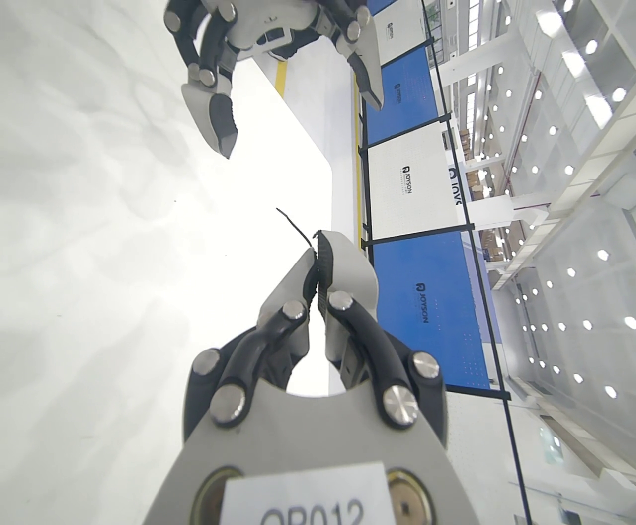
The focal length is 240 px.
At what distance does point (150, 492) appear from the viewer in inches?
7.98

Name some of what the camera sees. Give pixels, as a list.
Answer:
- zip tie (294, 226)

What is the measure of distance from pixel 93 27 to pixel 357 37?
10.46 inches

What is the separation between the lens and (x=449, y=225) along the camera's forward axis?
223.6 cm

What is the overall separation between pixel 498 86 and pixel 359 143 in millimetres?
4639

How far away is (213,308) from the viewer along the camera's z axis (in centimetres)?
28.4

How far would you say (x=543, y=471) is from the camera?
4.273m

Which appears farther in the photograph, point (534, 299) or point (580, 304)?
point (534, 299)

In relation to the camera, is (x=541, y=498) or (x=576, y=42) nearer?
(x=576, y=42)

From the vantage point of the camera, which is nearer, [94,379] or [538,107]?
[94,379]

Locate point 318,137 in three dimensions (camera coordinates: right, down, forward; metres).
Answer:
(-0.024, -1.042, 2.057)

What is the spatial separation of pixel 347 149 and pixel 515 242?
5.434 m

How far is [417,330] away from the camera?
2.116 m

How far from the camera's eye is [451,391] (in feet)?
5.979

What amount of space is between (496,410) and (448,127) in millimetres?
2701

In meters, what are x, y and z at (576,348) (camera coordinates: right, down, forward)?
(5.127, 1.976, 4.489)

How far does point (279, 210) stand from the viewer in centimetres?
42.3

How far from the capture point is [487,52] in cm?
440.0
